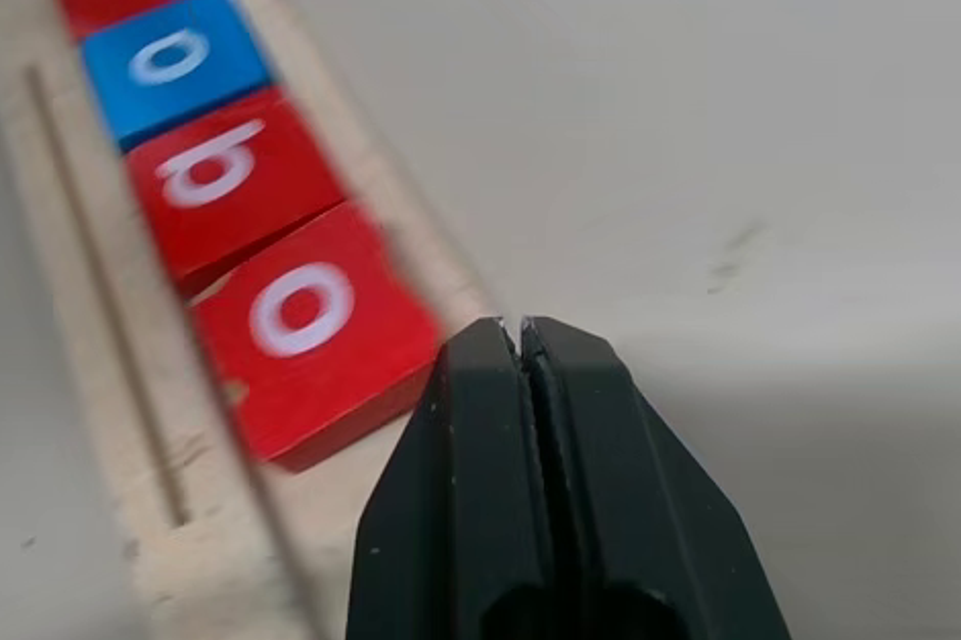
After a left-right flip of the image, is the blue tile near (x=174, y=62) to the left or right of the red letter block near (x=319, y=344)?
a) right
b) left

a

From which side of the photo should a sideways-moving cover start so that the blue tile near (x=174, y=62) stays visible longer than the red letter block near (x=319, y=344), left or right?
a) right
b) left

a

